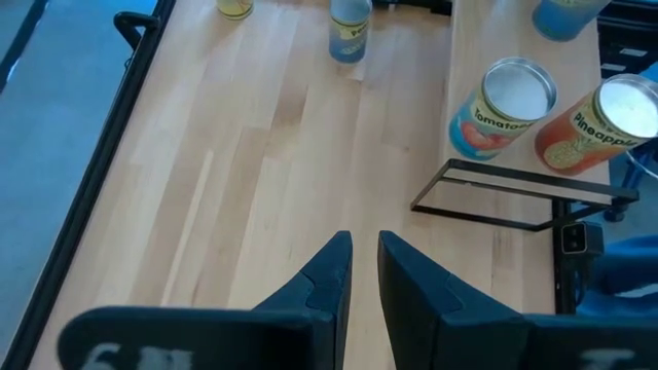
<question>If the pineapple can at 601,123 slid sideways at a constant speed, which way, right or left, would get it out of the photo later?</question>
<answer>Left</answer>
<question>After a vertical cut through the gripper's center, which piece, left or right, should I keep to get rid of the tomato can at 504,108?</question>
<answer>Left</answer>
<question>On which side should I place a label so it sits over the pineapple can at 601,123, left or right?</question>
<answer>Right</answer>
